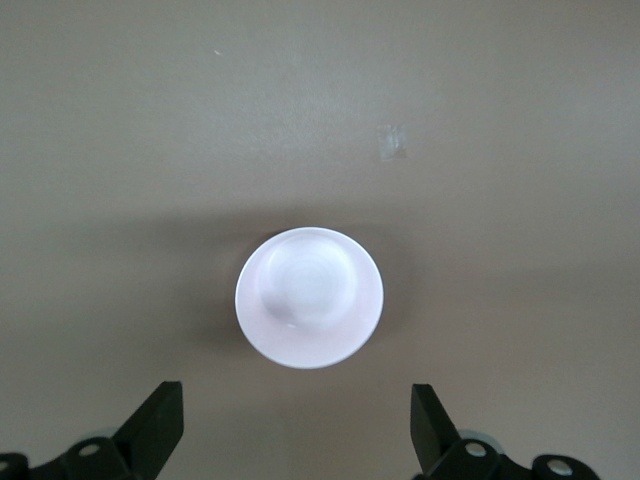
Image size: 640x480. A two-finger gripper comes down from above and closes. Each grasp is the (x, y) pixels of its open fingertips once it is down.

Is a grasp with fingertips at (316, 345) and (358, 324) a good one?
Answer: No

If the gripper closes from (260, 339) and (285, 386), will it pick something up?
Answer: No

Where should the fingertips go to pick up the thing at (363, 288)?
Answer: [[326, 304], [347, 361]]

